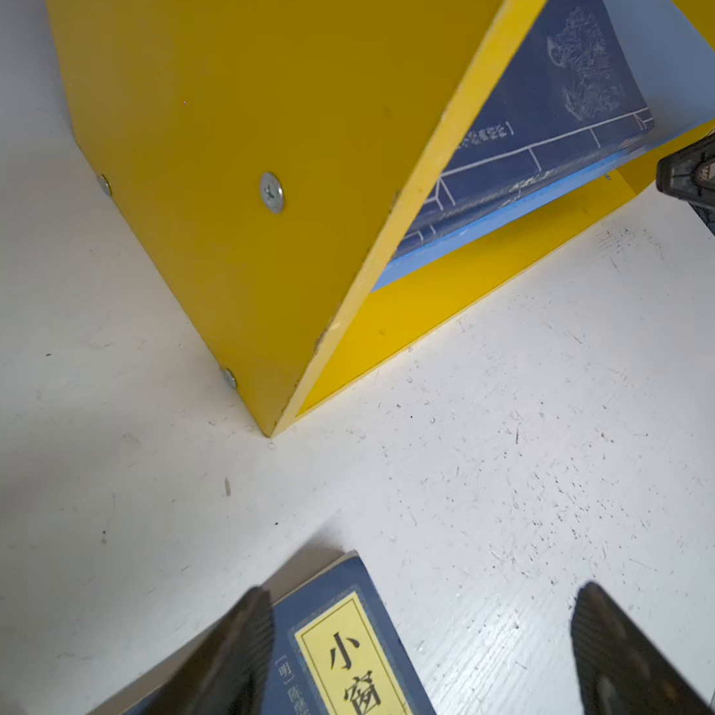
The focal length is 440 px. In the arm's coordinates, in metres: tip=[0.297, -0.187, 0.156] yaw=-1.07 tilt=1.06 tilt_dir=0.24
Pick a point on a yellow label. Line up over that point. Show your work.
Yellow label: pixel (343, 653)
Where the gripper would land: (294, 621)
Gap right in the picture ≈ 0.023 m
Gap up in the picture ≈ -0.012 m
Picture right, in the arm's axes = (cos(yaw), sin(yaw)) = (cos(-1.07), sin(-1.07)) = (0.480, -0.877)
Picture up, in the arm's axes = (-sin(yaw), cos(yaw)) = (0.877, 0.480)
Move = gap right * picture right + gap up * picture up = 0.023 * (0.480, -0.877) + (-0.012) * (0.877, 0.480) = (0.001, -0.026) m
Goal = tip + move = (0.297, -0.187) + (0.001, -0.026) = (0.298, -0.213) m
Length of the move = sqrt(0.001^2 + (-0.026)^2) = 0.026 m
Lined up before the move (within 0.02 m)? 0.026 >= 0.02, so no
